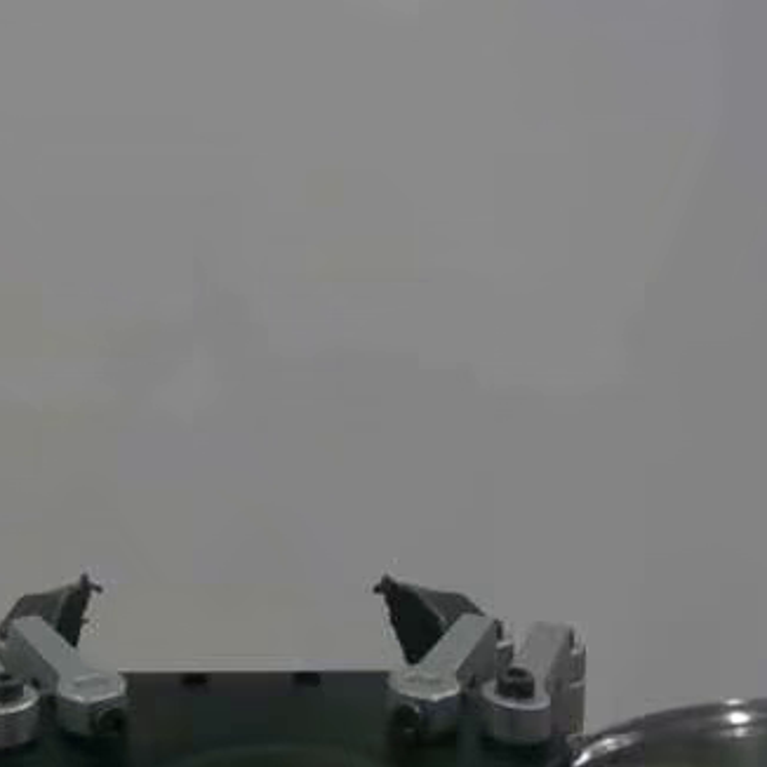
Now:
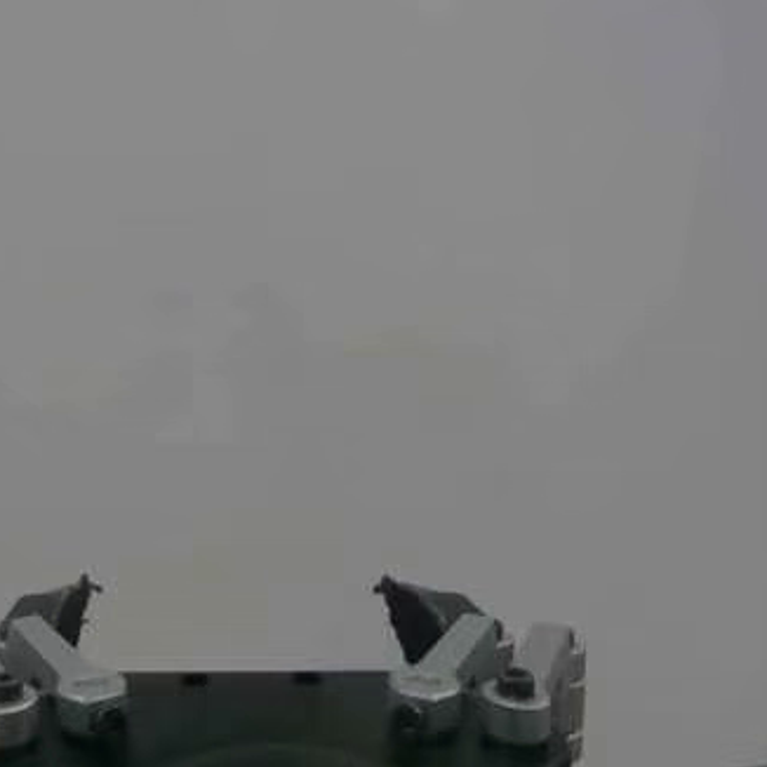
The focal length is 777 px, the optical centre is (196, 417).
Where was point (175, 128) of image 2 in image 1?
[127, 99]
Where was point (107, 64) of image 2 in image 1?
[58, 34]
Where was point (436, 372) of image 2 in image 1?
[386, 341]
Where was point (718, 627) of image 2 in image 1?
[657, 583]
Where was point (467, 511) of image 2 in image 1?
[417, 476]
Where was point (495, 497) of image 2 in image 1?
[444, 462]
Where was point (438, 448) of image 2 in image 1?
[389, 414]
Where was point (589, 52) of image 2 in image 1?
[533, 25]
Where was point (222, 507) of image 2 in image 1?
[179, 475]
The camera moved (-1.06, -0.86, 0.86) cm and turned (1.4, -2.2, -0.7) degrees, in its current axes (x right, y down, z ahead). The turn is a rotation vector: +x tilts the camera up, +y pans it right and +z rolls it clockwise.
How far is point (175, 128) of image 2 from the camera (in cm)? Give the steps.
In image 1: (127, 99)
Lens distortion: small
Corrected for the turn = (127, 99) rotated by (-1.4, 2.2, 0.7) degrees = (161, 121)
Shift in x = 161 - 175 = -14 px
Pixels from centre = 161 - 196 = -35 px
Depth = (focal length * move right - pixels from centre * move ahead) / shift = (777 * (-1.06) - (-35) * 0.86) / (-14) = (-823.62 - (-30.1)) / (-14) = -793.52 / (-14) = 56.7 cm
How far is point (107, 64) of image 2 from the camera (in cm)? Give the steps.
In image 1: (58, 34)
Lens distortion: small
Corrected for the turn = (58, 34) rotated by (-1.4, 2.2, 0.7) degrees = (94, 58)
Shift in x = 94 - 107 = -13 px
Pixels from centre = 94 - 196 = -102 px
Depth = (focal length * move right - pixels from centre * move ahead) / shift = (777 * (-1.06) - (-102) * 0.86) / (-13) = (-823.62 - (-87.72)) / (-13) = -735.9 / (-13) = 56.6 cm
